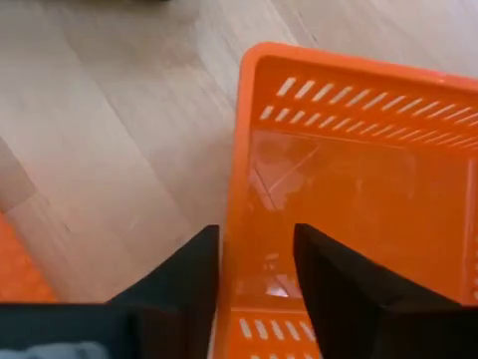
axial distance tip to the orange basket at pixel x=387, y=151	5.2 centimetres
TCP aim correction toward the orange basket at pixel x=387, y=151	6.7 centimetres to the right, 1.6 centimetres up
